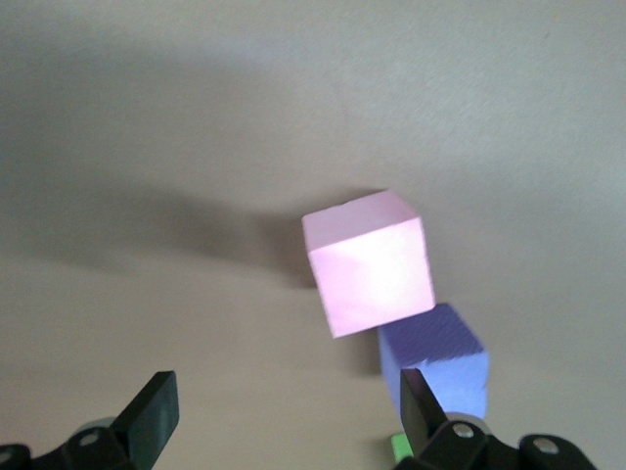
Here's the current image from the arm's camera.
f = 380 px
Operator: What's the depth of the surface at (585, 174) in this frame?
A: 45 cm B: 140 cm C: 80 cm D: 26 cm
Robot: D
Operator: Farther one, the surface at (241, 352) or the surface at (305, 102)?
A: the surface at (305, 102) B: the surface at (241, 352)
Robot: B
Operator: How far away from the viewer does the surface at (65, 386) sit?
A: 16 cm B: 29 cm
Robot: B
